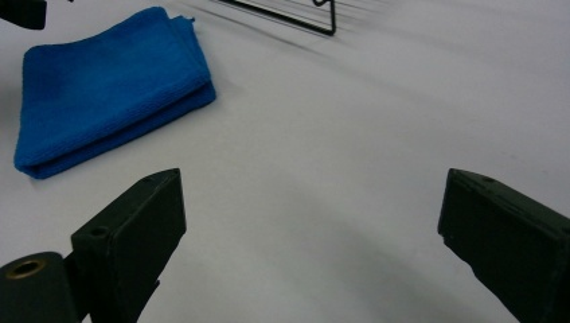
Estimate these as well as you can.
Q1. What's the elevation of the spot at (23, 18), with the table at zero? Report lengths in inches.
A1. Its height is 3.0 in.

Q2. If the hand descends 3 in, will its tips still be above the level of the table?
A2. no

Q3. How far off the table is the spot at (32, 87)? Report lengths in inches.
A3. It's 0.7 in up.

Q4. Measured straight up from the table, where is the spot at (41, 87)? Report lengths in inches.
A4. Its height is 0.7 in.

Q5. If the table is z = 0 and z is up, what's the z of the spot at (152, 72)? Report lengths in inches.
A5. It's 0.6 in up.

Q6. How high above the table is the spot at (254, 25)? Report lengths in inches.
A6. It's 0.0 in up.

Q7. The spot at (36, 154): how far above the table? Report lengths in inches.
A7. Its height is 0.8 in.

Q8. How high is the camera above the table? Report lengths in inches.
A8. It's 5.7 in up.

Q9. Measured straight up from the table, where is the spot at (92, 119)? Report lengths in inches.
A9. Its height is 0.7 in.

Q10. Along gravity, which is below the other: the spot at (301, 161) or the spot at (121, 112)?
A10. It's the spot at (301, 161).

